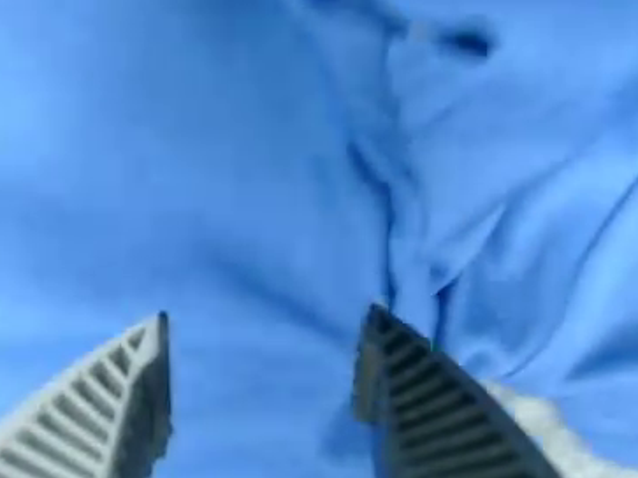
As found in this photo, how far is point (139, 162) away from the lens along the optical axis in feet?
0.559

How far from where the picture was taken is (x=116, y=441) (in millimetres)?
99

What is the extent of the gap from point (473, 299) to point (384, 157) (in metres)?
0.038

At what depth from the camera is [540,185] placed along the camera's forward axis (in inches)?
7.08

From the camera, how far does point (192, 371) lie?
0.175 metres

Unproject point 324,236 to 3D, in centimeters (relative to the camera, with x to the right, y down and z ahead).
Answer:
(0.1, -0.1, 17.3)

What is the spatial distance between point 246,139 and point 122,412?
81 mm

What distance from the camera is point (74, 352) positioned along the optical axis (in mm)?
176

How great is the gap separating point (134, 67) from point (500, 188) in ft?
0.275

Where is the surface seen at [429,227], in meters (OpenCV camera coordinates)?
(0.024, -0.003, 0.177)

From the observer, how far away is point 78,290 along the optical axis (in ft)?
0.569

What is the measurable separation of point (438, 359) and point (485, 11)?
0.087 m

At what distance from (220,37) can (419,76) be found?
4.3 cm

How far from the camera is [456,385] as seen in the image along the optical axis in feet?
0.362

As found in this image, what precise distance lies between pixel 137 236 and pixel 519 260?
0.278 feet

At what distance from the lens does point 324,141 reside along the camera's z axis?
0.171 m

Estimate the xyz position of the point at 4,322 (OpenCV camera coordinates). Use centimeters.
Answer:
(-7.1, 1.9, 17.5)

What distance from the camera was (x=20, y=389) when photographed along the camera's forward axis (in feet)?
0.585
